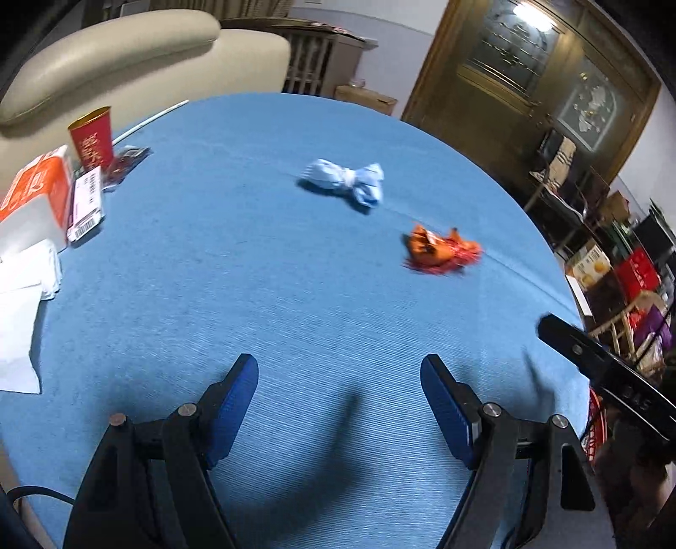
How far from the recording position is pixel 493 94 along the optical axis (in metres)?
1.491

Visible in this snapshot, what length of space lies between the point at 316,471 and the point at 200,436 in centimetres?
8.8

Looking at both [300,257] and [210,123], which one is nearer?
[300,257]

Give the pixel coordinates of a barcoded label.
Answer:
(87, 207)

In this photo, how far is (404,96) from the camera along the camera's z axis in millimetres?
1831

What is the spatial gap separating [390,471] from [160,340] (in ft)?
0.538

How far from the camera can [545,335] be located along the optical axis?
0.128 metres

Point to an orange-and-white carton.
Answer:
[36,190]

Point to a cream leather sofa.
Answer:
(127, 55)

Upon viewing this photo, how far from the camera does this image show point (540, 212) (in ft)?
6.430

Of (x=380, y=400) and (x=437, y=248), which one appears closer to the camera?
(x=380, y=400)

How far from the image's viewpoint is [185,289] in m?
0.161

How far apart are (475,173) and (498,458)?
54.6 cm

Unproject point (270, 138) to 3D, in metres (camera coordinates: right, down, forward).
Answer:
(-0.093, -0.215, 0.314)

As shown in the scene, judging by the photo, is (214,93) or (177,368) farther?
(214,93)

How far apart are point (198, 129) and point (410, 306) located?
15.47 inches

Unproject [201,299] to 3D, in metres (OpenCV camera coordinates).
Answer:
(-0.092, 0.006, 0.160)

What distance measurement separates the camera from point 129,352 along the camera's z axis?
0.125m

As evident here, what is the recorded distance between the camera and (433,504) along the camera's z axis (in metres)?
0.114

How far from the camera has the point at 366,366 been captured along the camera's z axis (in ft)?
0.533
